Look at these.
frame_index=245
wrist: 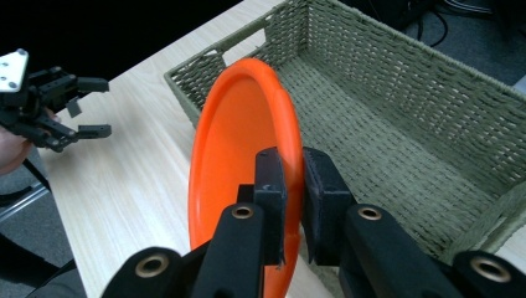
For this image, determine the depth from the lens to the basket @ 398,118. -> 0.406 metres.
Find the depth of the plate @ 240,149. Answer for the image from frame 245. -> 0.198 metres.
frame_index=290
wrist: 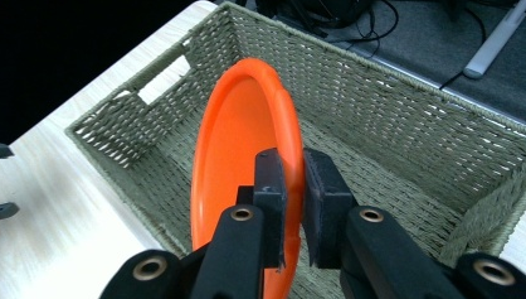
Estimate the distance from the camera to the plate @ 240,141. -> 0.198 metres.
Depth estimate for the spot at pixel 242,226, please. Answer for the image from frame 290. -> 0.065 metres.
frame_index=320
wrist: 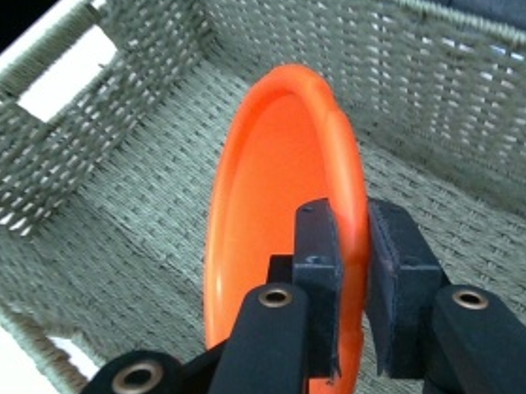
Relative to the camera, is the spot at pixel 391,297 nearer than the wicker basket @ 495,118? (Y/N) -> Y.
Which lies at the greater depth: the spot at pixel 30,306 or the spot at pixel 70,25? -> The spot at pixel 70,25.
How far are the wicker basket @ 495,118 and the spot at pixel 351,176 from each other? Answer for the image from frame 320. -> 0.199 metres.
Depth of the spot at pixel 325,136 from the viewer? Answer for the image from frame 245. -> 0.412 metres.
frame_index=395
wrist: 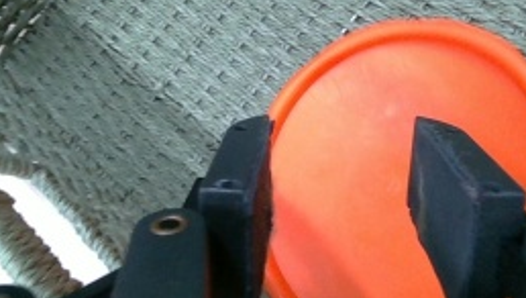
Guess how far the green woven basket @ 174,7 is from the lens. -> 0.284 metres.
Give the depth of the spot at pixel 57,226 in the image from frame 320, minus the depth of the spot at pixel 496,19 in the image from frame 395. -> 0.153 metres.
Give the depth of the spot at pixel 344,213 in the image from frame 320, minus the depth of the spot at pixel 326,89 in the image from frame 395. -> -0.128 metres.
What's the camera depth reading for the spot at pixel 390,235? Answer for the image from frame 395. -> 0.198 metres.
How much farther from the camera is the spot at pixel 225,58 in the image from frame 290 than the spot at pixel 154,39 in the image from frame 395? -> 0.141 metres.
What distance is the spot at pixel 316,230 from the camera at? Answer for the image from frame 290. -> 0.076 metres.
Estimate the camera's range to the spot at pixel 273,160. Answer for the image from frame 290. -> 0.093 metres.
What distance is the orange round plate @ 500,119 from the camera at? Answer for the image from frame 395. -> 0.189 metres.
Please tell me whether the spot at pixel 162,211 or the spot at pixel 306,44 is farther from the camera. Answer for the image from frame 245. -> The spot at pixel 306,44.
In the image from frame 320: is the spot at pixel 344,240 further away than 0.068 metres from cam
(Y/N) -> Y.
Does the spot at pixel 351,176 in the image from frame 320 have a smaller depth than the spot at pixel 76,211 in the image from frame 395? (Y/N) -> Y.
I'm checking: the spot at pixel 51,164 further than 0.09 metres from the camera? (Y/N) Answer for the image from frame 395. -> Y.
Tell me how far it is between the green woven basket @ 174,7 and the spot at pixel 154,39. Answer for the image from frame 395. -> 0.025 metres.
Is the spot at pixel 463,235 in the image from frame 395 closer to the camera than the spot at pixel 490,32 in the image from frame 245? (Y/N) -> Y.
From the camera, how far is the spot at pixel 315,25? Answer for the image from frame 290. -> 1.566 metres.
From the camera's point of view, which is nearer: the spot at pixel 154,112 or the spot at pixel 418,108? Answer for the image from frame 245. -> The spot at pixel 418,108.
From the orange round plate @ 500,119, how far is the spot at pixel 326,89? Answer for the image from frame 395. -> 0.081 metres.
